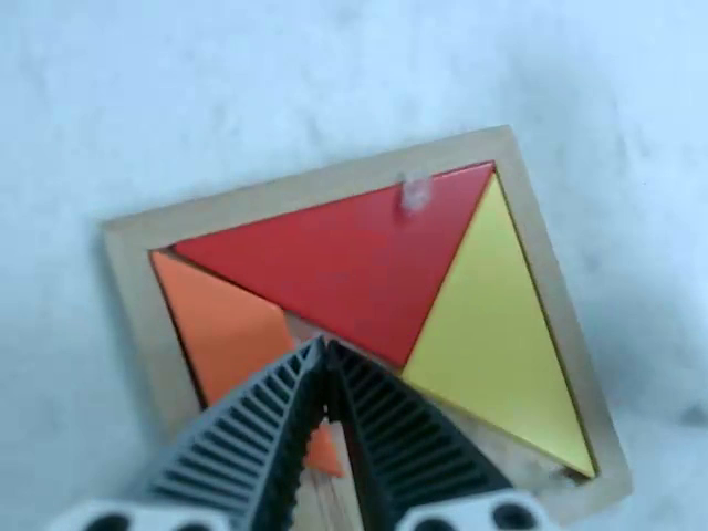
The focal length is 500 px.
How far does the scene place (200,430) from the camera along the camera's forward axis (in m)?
0.091

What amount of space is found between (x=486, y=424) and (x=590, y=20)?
0.458 feet

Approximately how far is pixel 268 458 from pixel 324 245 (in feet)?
0.202

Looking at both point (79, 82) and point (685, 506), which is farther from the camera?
point (685, 506)

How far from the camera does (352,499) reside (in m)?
0.135

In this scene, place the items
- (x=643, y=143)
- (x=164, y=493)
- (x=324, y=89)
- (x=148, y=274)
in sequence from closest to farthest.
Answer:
(x=164, y=493), (x=148, y=274), (x=324, y=89), (x=643, y=143)

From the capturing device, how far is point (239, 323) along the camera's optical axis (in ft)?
0.417

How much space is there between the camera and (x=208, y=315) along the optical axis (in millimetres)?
125

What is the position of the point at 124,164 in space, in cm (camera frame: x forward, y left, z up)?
(13.0, 6.0, 2.6)

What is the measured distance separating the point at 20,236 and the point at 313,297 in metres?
0.073

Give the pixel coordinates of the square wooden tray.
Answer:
(310, 185)

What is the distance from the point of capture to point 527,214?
0.151 meters

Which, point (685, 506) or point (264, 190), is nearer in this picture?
point (264, 190)

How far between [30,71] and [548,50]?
0.504 ft

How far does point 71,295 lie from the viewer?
124 mm

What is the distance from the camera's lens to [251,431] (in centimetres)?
9.3

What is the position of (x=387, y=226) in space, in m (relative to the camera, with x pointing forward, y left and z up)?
(0.140, -0.009, 0.011)

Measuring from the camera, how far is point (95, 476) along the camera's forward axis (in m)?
0.123
